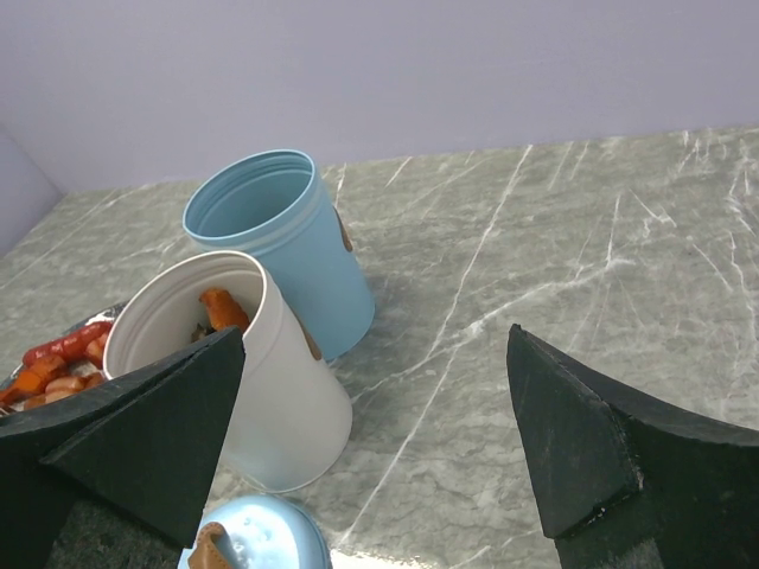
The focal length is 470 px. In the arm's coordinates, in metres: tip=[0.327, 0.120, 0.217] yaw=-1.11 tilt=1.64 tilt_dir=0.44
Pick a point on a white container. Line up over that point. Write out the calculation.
White container: at (288, 432)
Where the gripper would land: (472, 532)
Gap right in the image ≈ -0.105 m
Gap up in the image ≈ 0.050 m
Image right, in the arm's axes = (cos(yaw), sin(yaw)) = (cos(-1.11), sin(-1.11)) = (0.445, -0.896)
Image up, in the arm's axes = (-sin(yaw), cos(yaw)) = (0.896, 0.445)
Move = gap right · image right + gap up · image up = -0.105 · (0.445, -0.896) + 0.050 · (0.896, 0.445) = (-0.002, 0.116) m
Target = tip + move = (0.327, 0.120) + (-0.002, 0.116) = (0.325, 0.236) m
Length of the move = √((-0.002)² + 0.116²) = 0.116 m
Lined up before moving (within 0.02 m)? 0.116 ≥ 0.02, so no
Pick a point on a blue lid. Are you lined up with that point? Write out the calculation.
Blue lid: at (273, 534)
Where the gripper would land: (472, 532)
Gap right in the image ≈ -0.125 m
Gap up in the image ≈ 0.000 m
Image right, in the arm's axes = (cos(yaw), sin(yaw)) = (cos(-1.11), sin(-1.11)) = (0.445, -0.896)
Image up, in the arm's axes = (-sin(yaw), cos(yaw)) = (0.896, 0.445)
Move = gap right · image right + gap up · image up = -0.125 · (0.445, -0.896) + 0.000 · (0.896, 0.445) = (-0.056, 0.112) m
Target = tip + move = (0.327, 0.120) + (-0.056, 0.112) = (0.271, 0.232) m
Length of the move = √((-0.056)² + 0.112²) = 0.125 m
Lined up (within 0.02 m)? 0.125 ≥ 0.02, so no
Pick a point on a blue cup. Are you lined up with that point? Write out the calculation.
Blue cup: at (265, 208)
Where the gripper would land: (472, 532)
Gap right in the image ≈ -0.137 m
Gap up in the image ≈ 0.241 m
Image right, in the arm's axes = (cos(yaw), sin(yaw)) = (cos(-1.11), sin(-1.11)) = (0.445, -0.896)
Image up, in the arm's axes = (-sin(yaw), cos(yaw)) = (0.896, 0.445)
Move = gap right · image right + gap up · image up = -0.137 · (0.445, -0.896) + 0.241 · (0.896, 0.445) = (0.155, 0.230) m
Target = tip + move = (0.327, 0.120) + (0.155, 0.230) = (0.482, 0.350) m
Length of the move = √(0.155² + 0.230²) = 0.277 m
Lined up (within 0.02 m)? 0.277 ≥ 0.02, so no
